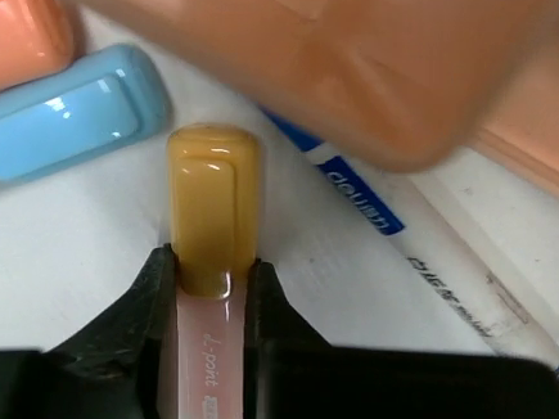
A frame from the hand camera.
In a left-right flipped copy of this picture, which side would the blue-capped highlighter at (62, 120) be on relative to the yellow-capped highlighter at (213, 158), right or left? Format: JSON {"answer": "right"}
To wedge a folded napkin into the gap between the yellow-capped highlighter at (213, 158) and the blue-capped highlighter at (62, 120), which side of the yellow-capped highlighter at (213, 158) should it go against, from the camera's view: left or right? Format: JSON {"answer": "left"}
